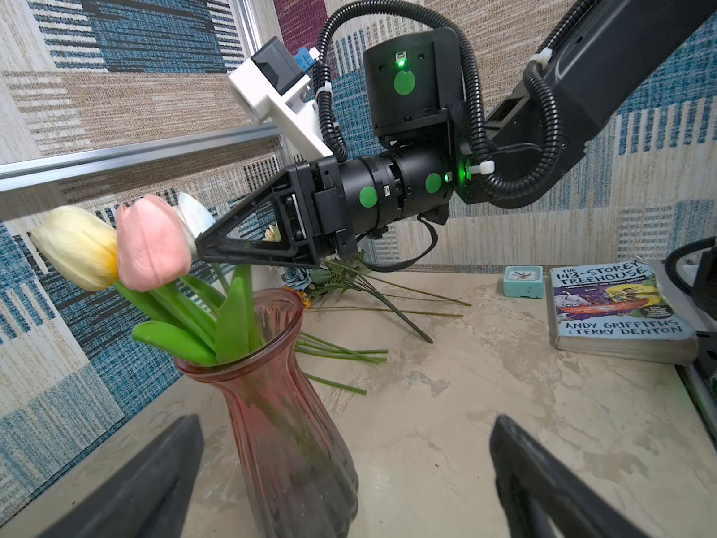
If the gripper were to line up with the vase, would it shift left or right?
The vase? left.
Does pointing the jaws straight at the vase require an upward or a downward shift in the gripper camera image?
Camera frame says down.
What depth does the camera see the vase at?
Somewhere near 0.245 m.
